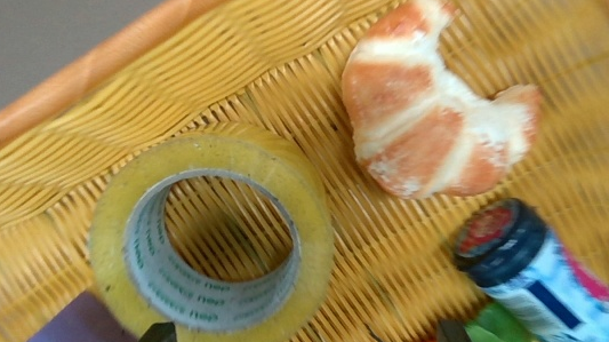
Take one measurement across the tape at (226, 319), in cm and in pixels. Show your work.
Physical size ≈ 11.2 cm
Edge pixels: (96, 280), (328, 213)
Size in the image = √((328 − 96)² + (280 − 213)²) = 241 px
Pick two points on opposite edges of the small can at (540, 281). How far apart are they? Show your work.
Physical size ≈ 4.1 cm
Edge pixels: (513, 311), (569, 251)
Size in the image = √((569 − 513)² + (311 − 251)²) = 82 px
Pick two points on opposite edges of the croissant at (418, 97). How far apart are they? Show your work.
Physical size ≈ 9.2 cm
Edge pixels: (360, 41), (502, 179)
Size in the image = √((502 − 360)² + (179 − 41)²) = 198 px
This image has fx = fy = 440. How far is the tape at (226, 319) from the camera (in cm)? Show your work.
Depth = focal length × physical size ÷ size in the image = 440 × 11.2 ÷ 241 = 20.4 cm
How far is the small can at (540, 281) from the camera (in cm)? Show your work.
Depth = focal length × physical size ÷ size in the image = 440 × 4.1 ÷ 82 = 22.0 cm
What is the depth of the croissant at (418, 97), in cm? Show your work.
Depth = focal length × physical size ÷ size in the image = 440 × 9.2 ÷ 198 = 20.4 cm
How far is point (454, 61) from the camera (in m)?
0.228
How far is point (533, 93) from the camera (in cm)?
21.6
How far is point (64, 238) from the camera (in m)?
0.247
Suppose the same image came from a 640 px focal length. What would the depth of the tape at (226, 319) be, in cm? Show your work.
Depth = focal length × physical size ÷ size in the image = 640 × 11.2 ÷ 241 = 29.7 cm
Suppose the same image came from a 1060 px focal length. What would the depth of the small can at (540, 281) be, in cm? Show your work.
Depth = focal length × physical size ÷ size in the image = 1060 × 4.1 ÷ 82 = 53.0 cm
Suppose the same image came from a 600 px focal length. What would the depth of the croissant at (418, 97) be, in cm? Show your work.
Depth = focal length × physical size ÷ size in the image = 600 × 9.2 ÷ 198 = 27.9 cm
